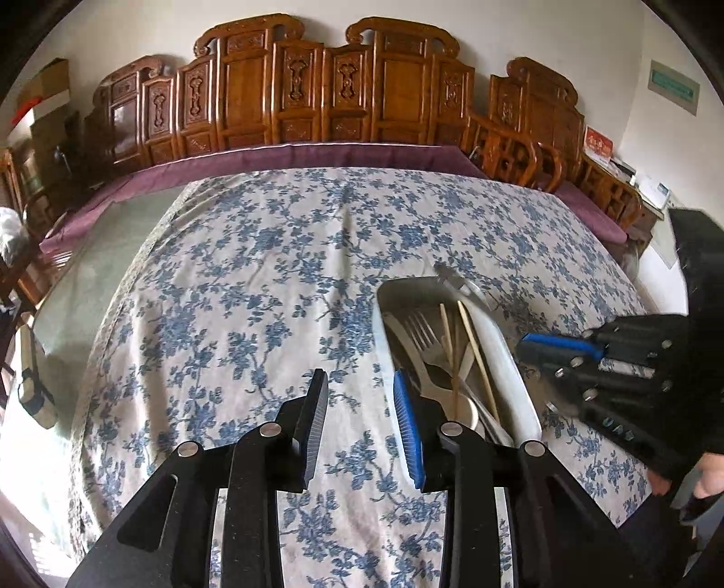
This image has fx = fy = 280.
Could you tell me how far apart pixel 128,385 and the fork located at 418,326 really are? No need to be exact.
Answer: 36 cm
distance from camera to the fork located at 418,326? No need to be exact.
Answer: 31 cm
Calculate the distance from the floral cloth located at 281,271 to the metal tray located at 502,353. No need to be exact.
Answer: 29 cm
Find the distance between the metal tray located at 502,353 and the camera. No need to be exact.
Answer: 25 cm
